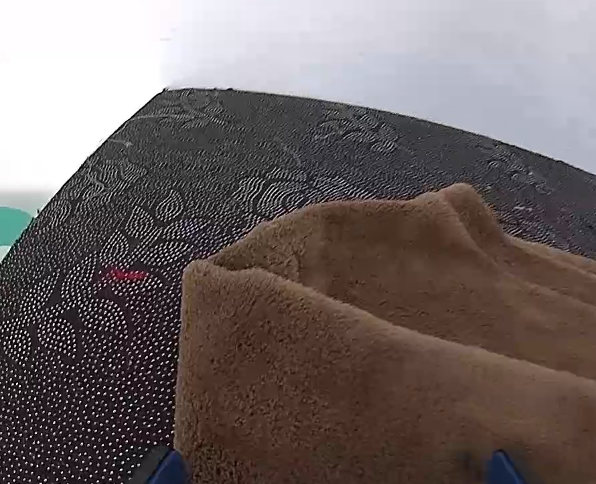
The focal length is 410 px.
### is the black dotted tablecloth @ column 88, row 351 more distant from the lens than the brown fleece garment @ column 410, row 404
Yep.

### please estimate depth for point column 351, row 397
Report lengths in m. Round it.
Around 0.12 metres.

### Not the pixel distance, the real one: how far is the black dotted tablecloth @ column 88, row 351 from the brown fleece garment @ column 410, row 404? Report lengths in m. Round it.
My estimate is 0.14 metres.

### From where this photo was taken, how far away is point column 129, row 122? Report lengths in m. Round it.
Depth: 0.35 metres.

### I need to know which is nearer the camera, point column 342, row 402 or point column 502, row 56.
Point column 342, row 402 is nearer.

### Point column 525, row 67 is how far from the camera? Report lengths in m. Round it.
Estimated at 0.38 metres.

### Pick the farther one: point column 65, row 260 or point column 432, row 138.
Point column 432, row 138 is farther.

